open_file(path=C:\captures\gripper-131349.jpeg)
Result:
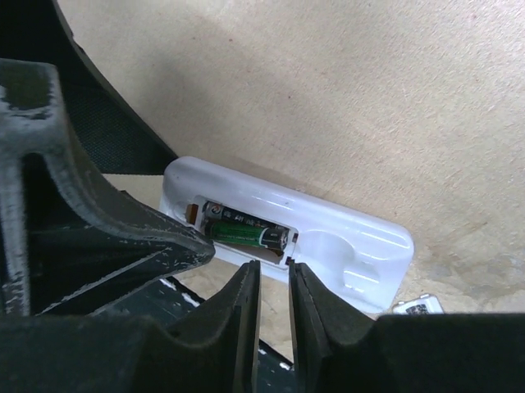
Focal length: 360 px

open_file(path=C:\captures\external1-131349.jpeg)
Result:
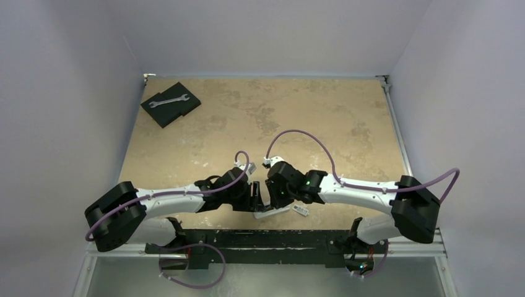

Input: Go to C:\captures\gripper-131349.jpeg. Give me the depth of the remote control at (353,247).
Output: approximately 16.9 cm
